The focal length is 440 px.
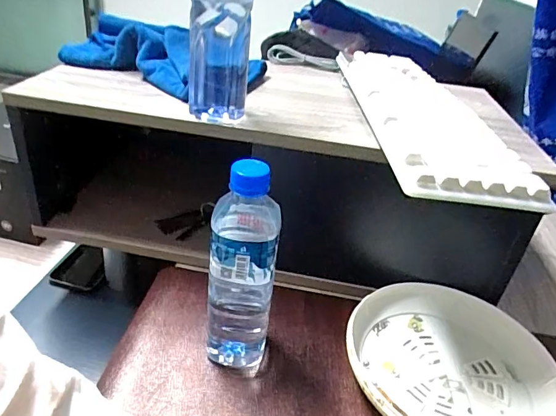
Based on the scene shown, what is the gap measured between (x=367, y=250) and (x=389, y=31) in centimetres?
125.6

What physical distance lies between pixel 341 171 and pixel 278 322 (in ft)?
0.603

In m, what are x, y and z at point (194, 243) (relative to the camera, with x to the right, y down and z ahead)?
(-0.113, 0.048, 0.582)

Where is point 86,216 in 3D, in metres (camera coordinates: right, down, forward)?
(-0.279, 0.012, 0.618)

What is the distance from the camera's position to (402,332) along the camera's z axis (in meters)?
0.504

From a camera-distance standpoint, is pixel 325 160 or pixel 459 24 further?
pixel 459 24

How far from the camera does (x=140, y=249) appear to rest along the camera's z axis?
0.564 m

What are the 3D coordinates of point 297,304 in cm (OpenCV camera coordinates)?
(2.3, 11.8, 53.3)

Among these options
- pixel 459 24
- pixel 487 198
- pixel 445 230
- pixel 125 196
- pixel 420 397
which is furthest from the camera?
pixel 459 24

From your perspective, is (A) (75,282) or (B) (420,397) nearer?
(B) (420,397)

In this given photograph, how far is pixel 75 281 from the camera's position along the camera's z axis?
651mm

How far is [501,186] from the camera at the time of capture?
367mm

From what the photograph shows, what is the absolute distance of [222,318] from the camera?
41.4 centimetres

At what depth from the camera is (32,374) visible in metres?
0.222

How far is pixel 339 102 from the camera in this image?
1.958ft

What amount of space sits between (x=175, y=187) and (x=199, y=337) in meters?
0.212

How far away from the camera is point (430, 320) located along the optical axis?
0.526m

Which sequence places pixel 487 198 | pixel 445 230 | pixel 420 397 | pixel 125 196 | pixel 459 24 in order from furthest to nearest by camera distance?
pixel 459 24 > pixel 125 196 > pixel 445 230 > pixel 420 397 > pixel 487 198

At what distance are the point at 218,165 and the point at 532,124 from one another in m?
0.600

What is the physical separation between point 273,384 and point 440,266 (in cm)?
25.3

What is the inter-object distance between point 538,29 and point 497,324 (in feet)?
1.642

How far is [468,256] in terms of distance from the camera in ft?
1.730
